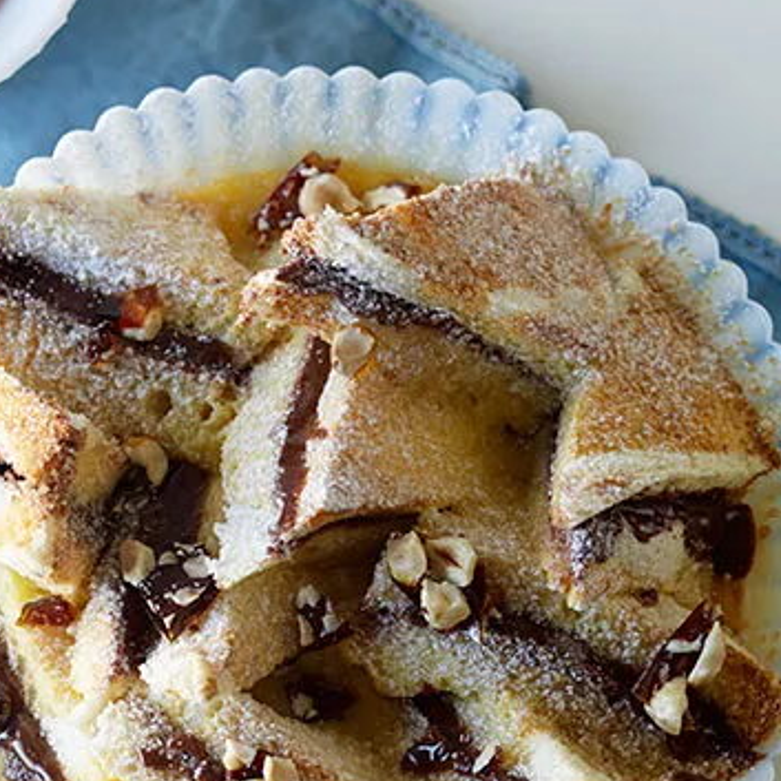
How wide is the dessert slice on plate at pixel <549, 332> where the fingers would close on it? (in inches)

approx. 2.7 inches

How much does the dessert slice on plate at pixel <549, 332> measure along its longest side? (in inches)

approx. 4.8 inches

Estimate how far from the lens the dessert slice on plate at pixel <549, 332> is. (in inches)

approx. 26.5 inches

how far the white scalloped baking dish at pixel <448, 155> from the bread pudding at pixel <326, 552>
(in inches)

approx. 4.6 inches

